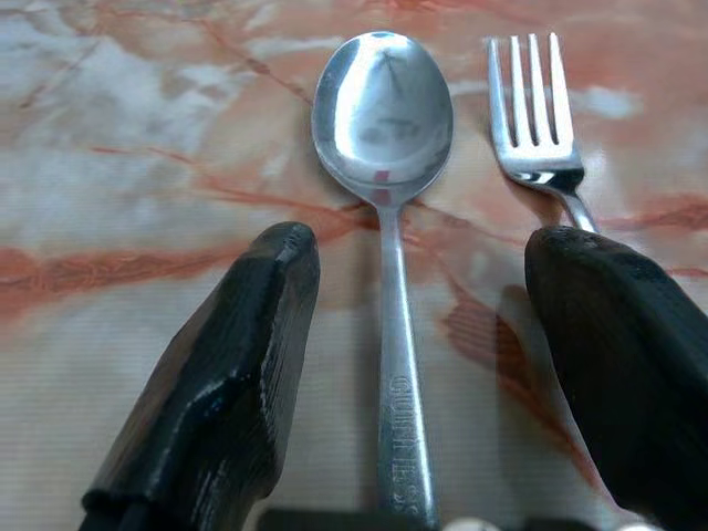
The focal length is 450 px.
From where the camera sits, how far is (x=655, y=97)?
5.47 inches

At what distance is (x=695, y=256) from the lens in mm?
113

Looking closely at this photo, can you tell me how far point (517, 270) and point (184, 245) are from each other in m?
0.087

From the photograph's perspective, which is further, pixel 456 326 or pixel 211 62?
pixel 211 62

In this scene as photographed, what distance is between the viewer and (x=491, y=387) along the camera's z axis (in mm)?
96

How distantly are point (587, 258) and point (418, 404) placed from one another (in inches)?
1.54

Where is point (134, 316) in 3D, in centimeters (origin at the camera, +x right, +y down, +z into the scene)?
(-5.5, 1.4, 11.1)

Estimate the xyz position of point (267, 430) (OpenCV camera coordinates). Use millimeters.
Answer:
(-12, 24, 62)

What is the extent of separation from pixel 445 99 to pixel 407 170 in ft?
0.083

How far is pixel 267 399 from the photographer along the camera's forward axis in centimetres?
6.0

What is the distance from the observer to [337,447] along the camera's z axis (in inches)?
3.60

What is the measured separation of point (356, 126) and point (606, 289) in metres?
0.083

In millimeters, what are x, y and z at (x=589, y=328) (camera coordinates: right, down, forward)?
(38, 11, 71)

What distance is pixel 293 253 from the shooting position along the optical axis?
7.8 cm

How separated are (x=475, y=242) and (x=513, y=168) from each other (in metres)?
0.028

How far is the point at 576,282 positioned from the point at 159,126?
136 millimetres

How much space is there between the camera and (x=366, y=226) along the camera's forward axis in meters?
0.119

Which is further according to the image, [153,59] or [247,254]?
[153,59]

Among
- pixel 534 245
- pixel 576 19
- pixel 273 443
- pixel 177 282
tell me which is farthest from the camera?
pixel 576 19

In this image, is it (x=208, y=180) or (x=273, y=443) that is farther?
(x=208, y=180)

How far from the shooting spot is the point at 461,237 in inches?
4.55

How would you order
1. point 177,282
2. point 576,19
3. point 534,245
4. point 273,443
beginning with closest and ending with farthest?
1. point 273,443
2. point 534,245
3. point 177,282
4. point 576,19

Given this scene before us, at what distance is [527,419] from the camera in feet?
0.299
